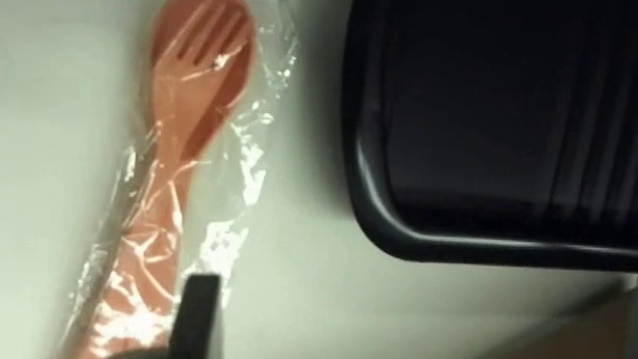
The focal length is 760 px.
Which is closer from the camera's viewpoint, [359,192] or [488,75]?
[359,192]

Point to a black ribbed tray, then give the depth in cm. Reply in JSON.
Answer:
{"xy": [543, 86], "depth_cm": 33.4}

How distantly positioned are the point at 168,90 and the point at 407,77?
0.322 feet

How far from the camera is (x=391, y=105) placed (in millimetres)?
273

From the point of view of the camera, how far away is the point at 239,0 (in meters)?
0.250

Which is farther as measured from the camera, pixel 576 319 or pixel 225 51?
pixel 576 319

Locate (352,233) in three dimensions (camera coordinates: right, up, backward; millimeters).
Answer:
(13, -22, -306)

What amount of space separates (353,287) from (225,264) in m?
0.058

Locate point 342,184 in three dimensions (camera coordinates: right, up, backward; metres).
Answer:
(0.009, -0.002, -0.299)

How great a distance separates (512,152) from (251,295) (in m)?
0.130

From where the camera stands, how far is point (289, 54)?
279mm

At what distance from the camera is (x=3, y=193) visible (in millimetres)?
239

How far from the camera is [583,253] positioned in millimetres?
329

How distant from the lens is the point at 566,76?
1.111 feet

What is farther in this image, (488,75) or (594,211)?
(594,211)

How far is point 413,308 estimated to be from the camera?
0.327 meters

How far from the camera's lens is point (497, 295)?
348mm

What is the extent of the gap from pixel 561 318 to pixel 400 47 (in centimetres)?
16.3

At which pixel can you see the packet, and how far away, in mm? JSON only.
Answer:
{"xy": [160, 222], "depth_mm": 262}
